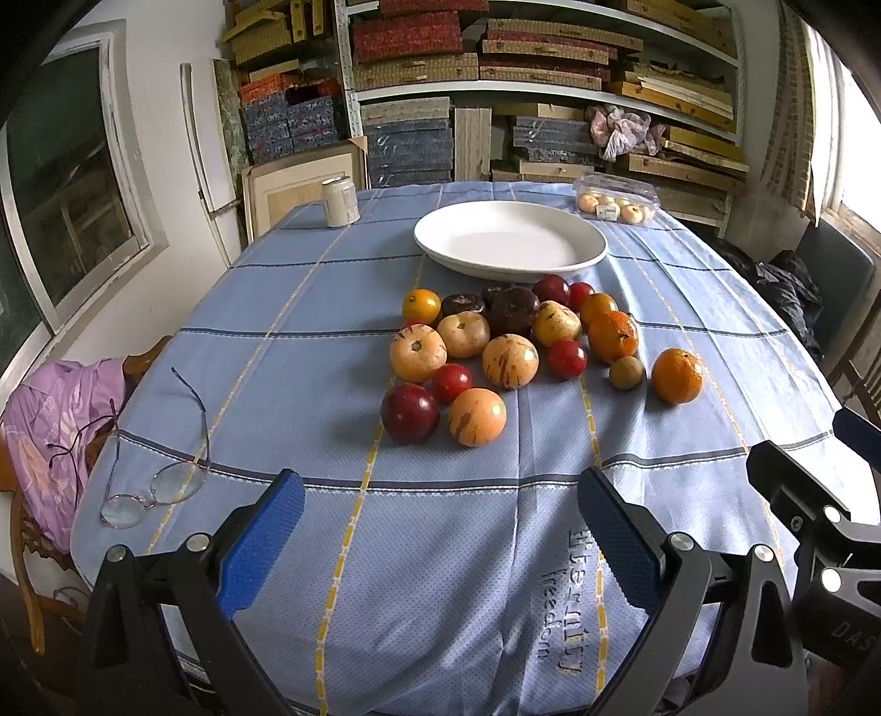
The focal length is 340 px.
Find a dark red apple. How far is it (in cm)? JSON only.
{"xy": [552, 287], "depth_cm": 31.6}
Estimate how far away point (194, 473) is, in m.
0.221
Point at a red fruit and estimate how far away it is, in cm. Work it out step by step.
Pixel: (411, 413)
Edges: (407, 383), (412, 443)
Span in the image = √((412 − 407)² + (443 − 383)²) = 60 px
Real span ≈ 4.1 cm
Distance = focal length × real span ÷ span in the image = 340 × 4.1 ÷ 60 = 23.2 cm
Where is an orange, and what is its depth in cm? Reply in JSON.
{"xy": [677, 371], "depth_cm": 22.4}
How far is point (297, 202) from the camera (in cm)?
134.5
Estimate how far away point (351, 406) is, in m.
0.267
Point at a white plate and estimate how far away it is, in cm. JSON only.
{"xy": [521, 242], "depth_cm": 45.2}
